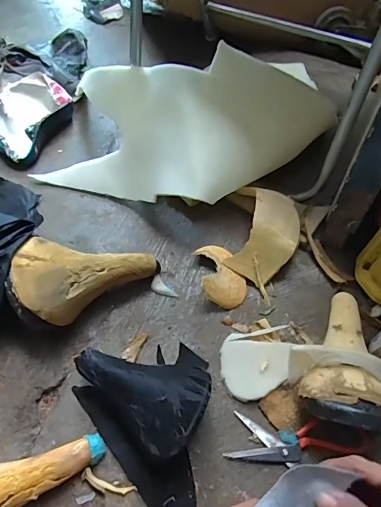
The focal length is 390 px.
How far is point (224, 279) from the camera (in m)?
0.652
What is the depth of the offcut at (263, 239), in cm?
70.2
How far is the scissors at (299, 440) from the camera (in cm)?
55.5
